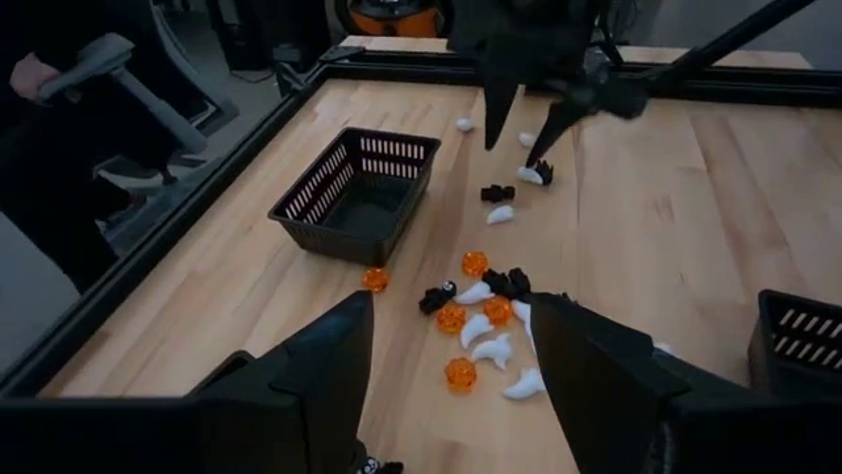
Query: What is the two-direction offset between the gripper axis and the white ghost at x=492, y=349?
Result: right by 1.6 inches, then down by 5.1 inches
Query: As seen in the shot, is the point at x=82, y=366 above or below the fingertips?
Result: below
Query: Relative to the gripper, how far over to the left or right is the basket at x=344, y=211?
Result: left by 3.8 inches
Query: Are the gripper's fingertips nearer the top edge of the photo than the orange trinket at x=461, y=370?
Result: yes
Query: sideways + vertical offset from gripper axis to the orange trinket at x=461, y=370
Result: right by 0.6 inches, then down by 5.4 inches
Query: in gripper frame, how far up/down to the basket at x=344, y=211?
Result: down by 2.7 inches
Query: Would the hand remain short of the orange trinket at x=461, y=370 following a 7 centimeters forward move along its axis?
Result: yes
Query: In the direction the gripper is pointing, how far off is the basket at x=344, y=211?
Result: 13.3 inches
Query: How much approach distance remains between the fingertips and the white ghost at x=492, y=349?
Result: 6.9 inches
